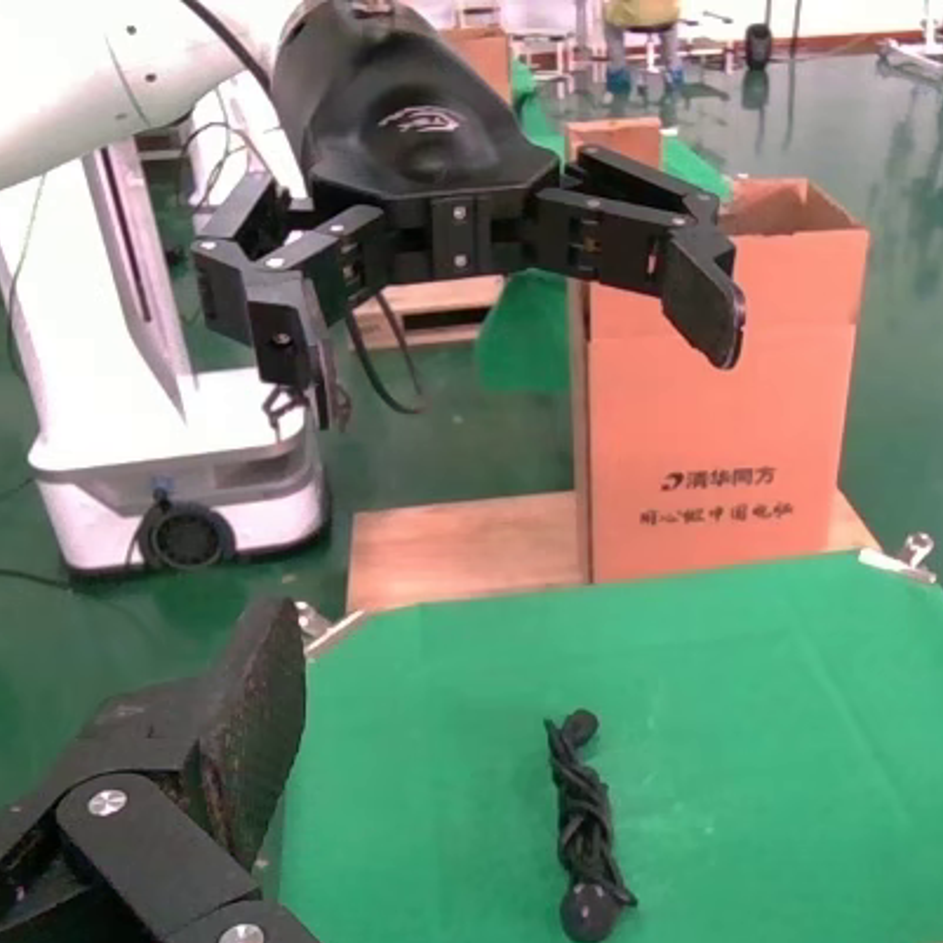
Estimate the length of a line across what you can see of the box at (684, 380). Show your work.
True size ≈ 38.8 cm
Endpoints: (574, 383), (849, 377)
Size in the image = sqrt((849 - 574)^2 + (383 - 377)^2) = 275 px
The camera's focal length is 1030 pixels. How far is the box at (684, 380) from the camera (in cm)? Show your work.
Distance = focal length * true size / size in the image = 1030 * 38.8 / 275 = 145.3 cm
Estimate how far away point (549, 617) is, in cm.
92.9
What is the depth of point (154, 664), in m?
1.891
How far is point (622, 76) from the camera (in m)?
4.934
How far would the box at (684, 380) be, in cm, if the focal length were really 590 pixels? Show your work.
Distance = focal length * true size / size in the image = 590 * 38.8 / 275 = 83.2 cm
